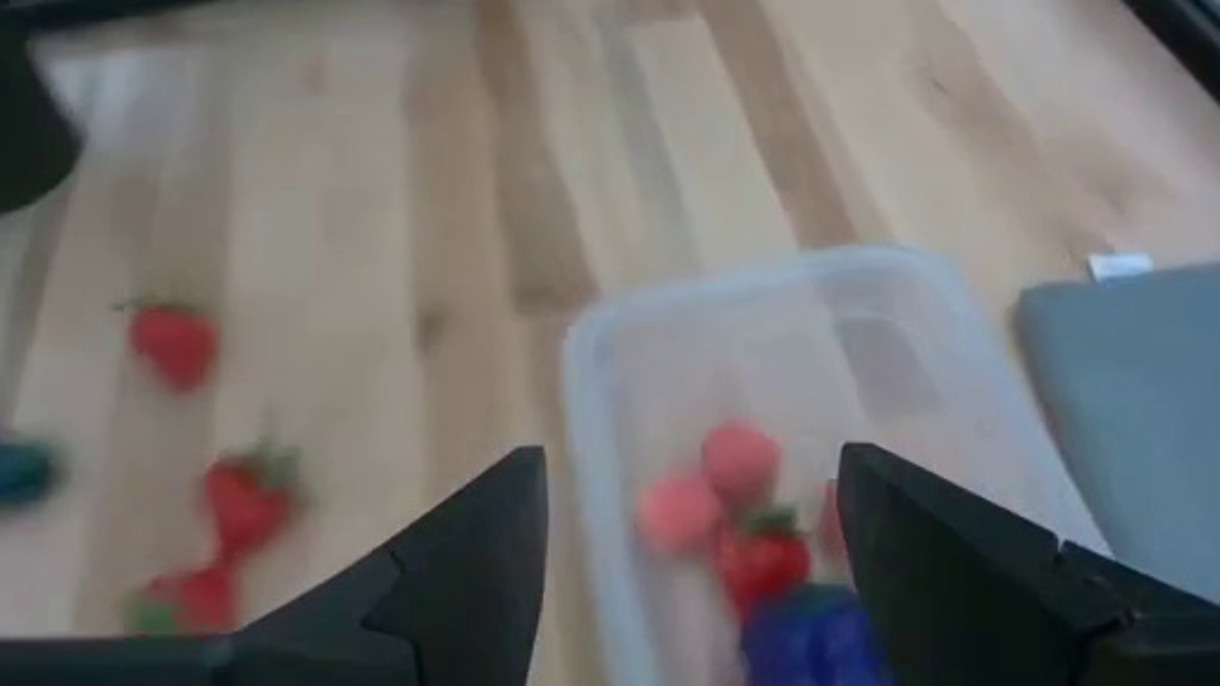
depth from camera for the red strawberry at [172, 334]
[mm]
318 mm

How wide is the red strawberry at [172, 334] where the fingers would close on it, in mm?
39 mm

